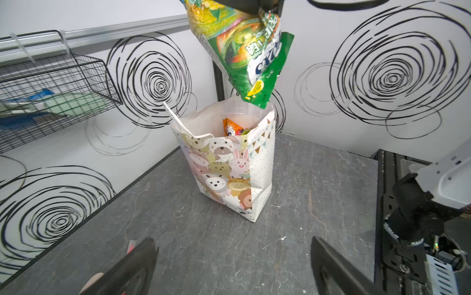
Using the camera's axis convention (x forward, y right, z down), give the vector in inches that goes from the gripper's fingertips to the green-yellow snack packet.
[3.6, 0.5, -6.5]
